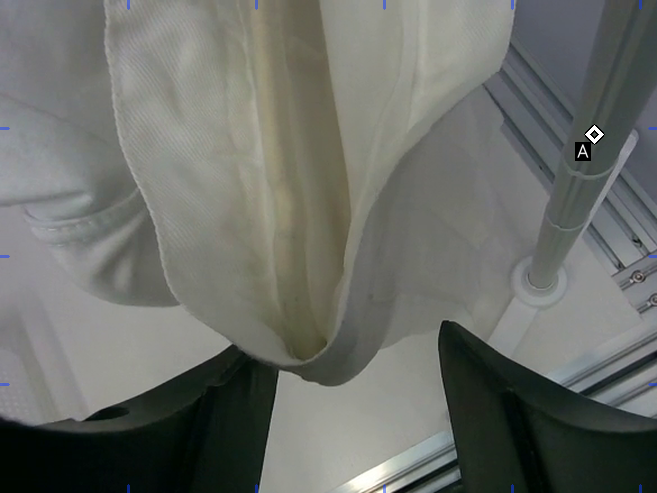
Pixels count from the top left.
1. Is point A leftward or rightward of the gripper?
right
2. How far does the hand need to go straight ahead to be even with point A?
2.0 inches
